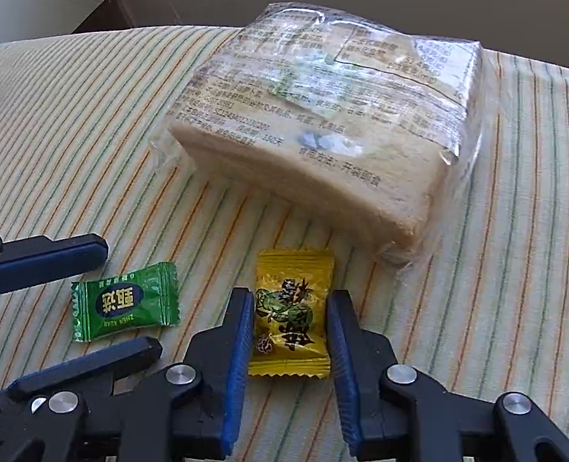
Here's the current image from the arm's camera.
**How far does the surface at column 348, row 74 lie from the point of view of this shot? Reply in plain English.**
Looking through the camera, the surface at column 348, row 74 is about 12cm away.

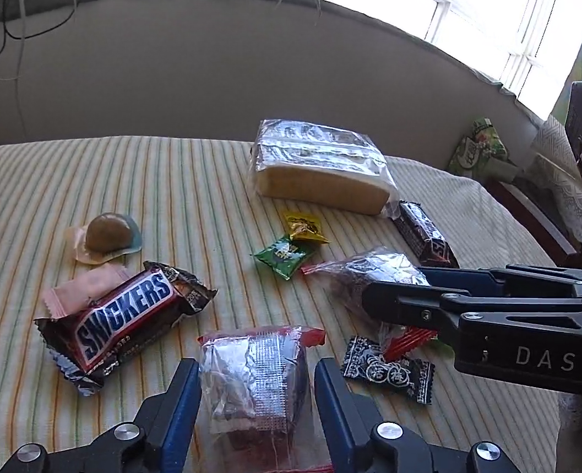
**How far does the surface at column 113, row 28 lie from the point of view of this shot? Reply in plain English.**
Looking through the camera, the surface at column 113, row 28 is about 44cm away.

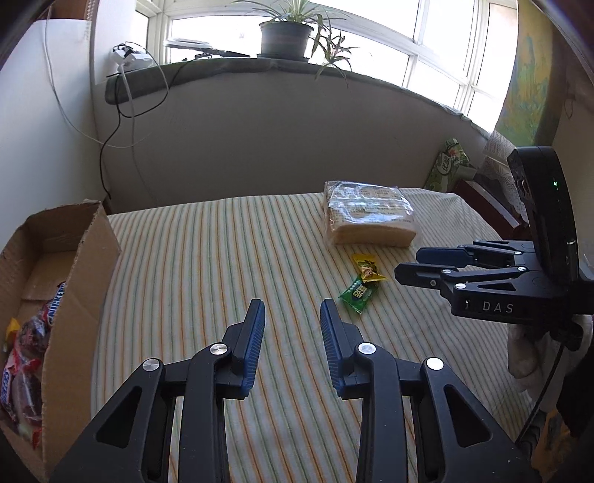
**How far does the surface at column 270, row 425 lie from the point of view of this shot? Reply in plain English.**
Looking through the camera, the surface at column 270, row 425 is about 12cm away.

